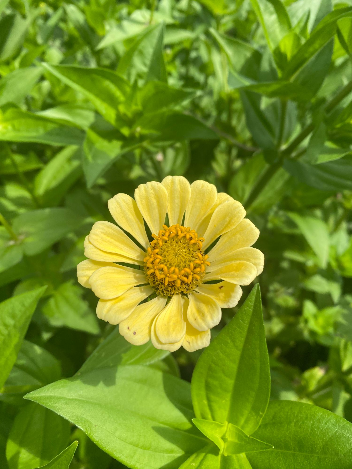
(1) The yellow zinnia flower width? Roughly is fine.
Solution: 6 centimetres
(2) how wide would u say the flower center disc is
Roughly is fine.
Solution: 2 centimetres
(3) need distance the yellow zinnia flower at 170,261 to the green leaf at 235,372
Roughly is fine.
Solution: 4 centimetres
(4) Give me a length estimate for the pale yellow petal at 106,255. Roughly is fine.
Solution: 2 centimetres
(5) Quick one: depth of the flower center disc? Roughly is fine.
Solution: 17 centimetres
